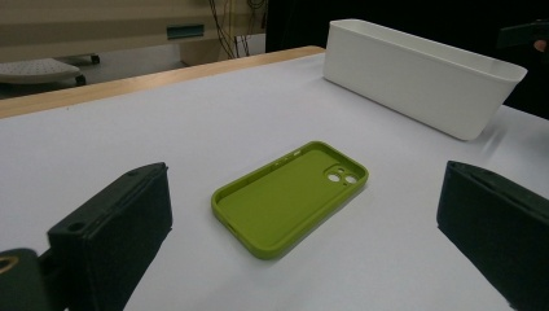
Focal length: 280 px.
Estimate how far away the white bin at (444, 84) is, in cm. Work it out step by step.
Actual size ≈ 25.6 cm
Edge pixels: (325, 54), (499, 105)
Size in the image = √((499 - 325)² + (105 - 54)²) = 181 px
Distance = focal length · actual size / size in the image = 280 · 25.6 / 181 = 39.6 cm
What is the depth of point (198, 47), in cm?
183.7
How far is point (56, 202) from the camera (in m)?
0.222
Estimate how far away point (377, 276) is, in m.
0.205
